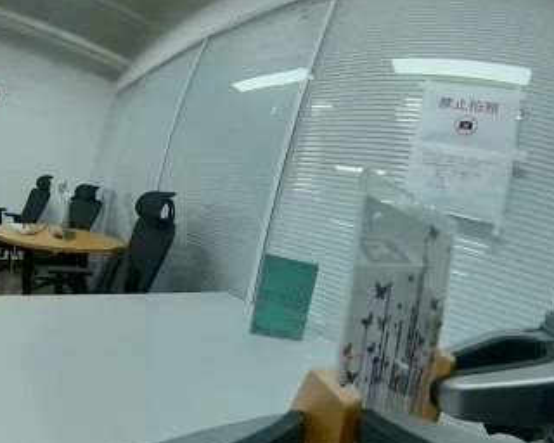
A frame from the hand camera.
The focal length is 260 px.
The distance between the camera and the card at (397, 307) comes out to 4.1 inches.
Checking the spot at (428, 319) against the spot at (276, 436), the one with less depth is the spot at (276, 436).
The difference in camera distance, the spot at (535, 206) minus the spot at (130, 428), is 8.5 inches.
The camera depth at the spot at (489, 134) is 25.4 inches.
In the real scene, the wood block at (326, 440) and the card at (397, 307) are separated by 2.7 inches, point to point.
From the spot at (276, 436) to the spot at (428, 319) it is 3.7 inches.
The spot at (502, 225) sits 22.8 inches from the camera.
The wood block at (326, 440) lies at roughly 3.4 inches from the camera.
